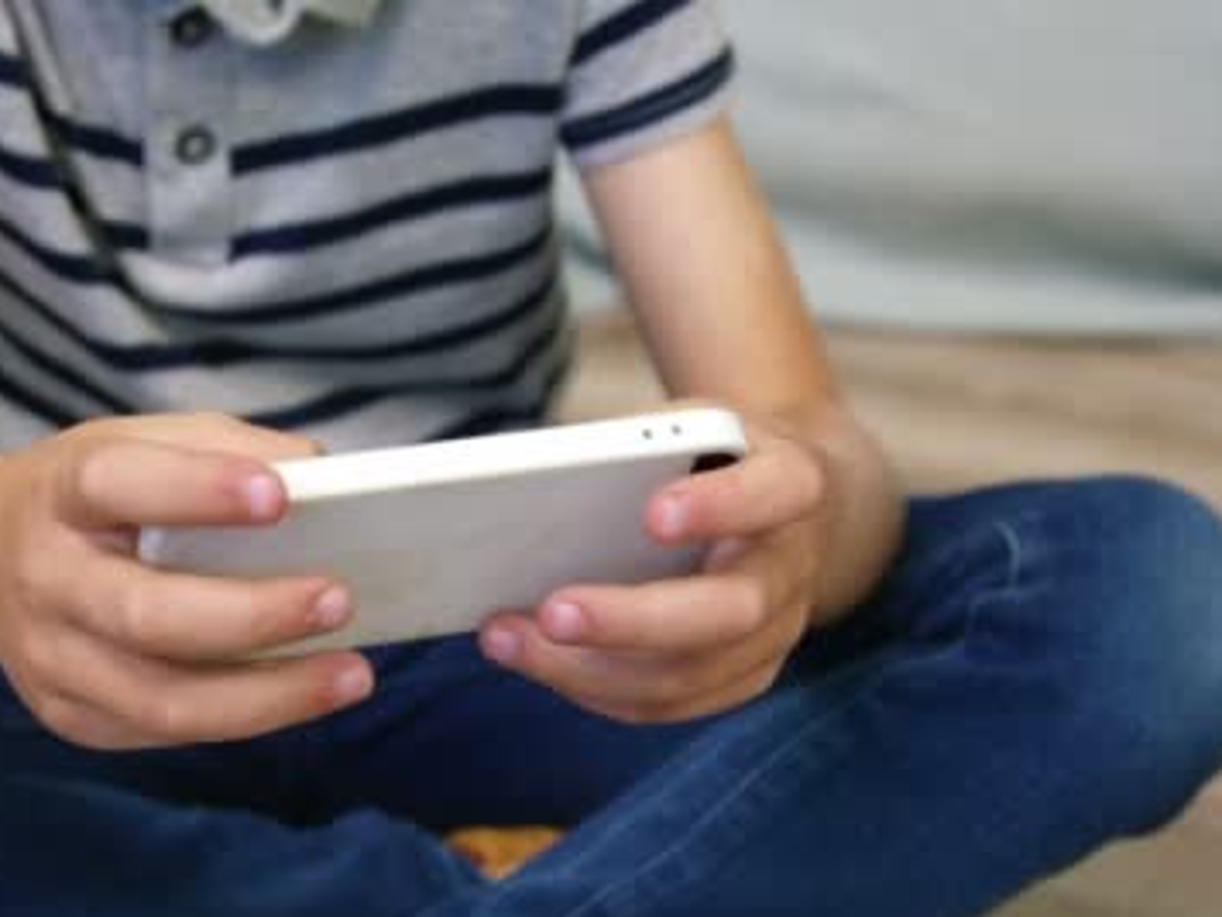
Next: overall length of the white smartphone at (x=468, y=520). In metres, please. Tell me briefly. Roughly 0.140 m.
